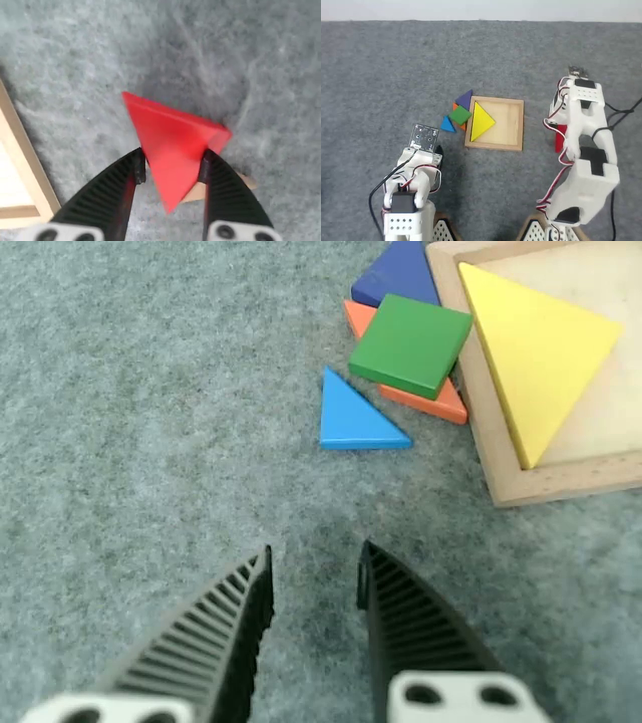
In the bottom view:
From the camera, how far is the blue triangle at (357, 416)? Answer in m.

approximately 0.162 meters

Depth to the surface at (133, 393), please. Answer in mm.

approximately 182 millimeters

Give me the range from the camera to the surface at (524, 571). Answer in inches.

approximately 5.6 inches

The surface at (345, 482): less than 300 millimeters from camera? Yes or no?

yes

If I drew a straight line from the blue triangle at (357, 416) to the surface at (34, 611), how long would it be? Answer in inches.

approximately 5.1 inches

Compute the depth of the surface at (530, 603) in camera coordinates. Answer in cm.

approximately 13.9 centimeters

